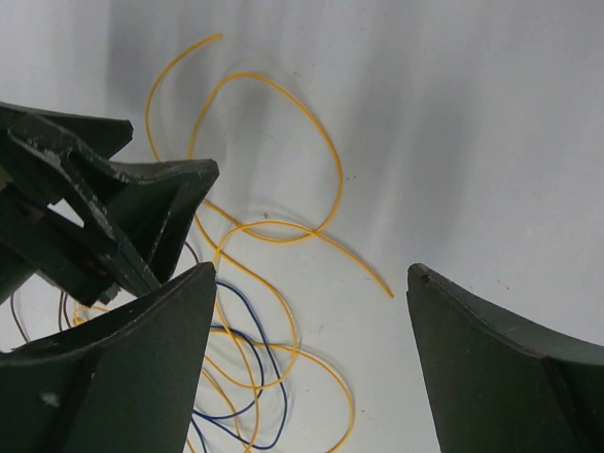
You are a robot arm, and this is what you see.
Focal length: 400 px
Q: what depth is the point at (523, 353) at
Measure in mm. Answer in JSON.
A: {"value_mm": 67}
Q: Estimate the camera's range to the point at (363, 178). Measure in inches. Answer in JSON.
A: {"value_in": 8.9}
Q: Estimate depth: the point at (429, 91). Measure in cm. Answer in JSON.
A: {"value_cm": 20.3}
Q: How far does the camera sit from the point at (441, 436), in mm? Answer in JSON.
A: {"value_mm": 109}
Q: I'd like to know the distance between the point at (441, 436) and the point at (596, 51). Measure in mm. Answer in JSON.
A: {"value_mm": 178}
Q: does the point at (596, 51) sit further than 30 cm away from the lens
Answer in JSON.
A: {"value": false}
